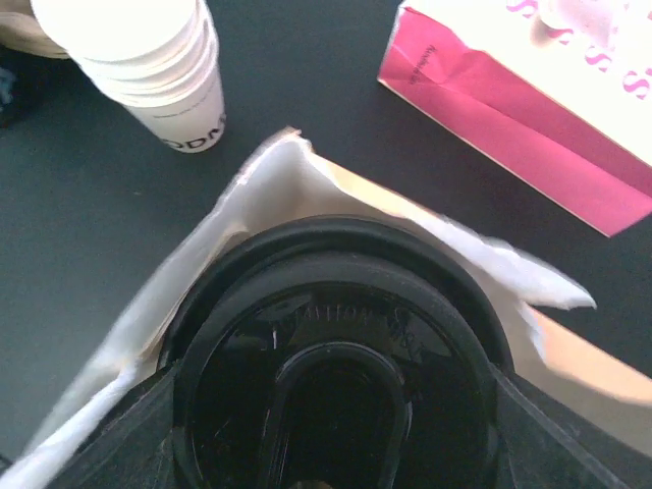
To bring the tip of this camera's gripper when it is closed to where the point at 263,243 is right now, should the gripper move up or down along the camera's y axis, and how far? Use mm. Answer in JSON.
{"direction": "up", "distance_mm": 34}

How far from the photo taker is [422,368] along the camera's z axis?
0.267 ft

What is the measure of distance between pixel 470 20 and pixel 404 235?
26.9 cm

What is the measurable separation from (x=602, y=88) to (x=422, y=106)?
146 millimetres

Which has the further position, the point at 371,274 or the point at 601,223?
the point at 601,223

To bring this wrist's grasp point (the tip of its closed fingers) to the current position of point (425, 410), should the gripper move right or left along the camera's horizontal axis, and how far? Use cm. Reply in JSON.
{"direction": "right", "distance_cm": 1.8}

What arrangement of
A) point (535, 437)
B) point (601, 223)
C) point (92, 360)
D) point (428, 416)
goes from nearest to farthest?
1. point (535, 437)
2. point (428, 416)
3. point (92, 360)
4. point (601, 223)

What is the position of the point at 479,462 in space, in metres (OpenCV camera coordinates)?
(0.032, 0.044, 0.080)

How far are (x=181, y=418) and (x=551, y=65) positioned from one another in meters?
0.330

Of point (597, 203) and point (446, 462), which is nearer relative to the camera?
point (446, 462)

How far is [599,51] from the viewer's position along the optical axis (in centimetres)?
29.1

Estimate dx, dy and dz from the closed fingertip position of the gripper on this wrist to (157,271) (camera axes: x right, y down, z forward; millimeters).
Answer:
(-148, -11, 257)

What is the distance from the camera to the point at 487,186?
1.261 feet

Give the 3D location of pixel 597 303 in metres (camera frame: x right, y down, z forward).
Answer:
(0.260, 0.054, 0.372)

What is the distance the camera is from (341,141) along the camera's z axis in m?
0.383

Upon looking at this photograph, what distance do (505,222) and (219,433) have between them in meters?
0.363

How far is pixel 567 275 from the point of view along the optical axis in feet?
1.230

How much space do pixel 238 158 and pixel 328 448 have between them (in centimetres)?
32.6

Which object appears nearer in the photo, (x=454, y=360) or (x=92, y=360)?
(x=454, y=360)

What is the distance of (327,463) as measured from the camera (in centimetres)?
8.3

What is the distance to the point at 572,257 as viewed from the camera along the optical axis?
1.241 ft

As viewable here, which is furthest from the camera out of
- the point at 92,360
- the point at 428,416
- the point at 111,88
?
the point at 92,360

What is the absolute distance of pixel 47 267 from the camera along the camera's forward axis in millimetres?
346

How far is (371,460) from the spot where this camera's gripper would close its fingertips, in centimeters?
1.9

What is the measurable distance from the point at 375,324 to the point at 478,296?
1.13 inches

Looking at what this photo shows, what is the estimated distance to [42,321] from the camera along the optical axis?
1.110ft

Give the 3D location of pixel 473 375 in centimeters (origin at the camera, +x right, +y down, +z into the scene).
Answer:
(3.1, 2.6, 8.1)
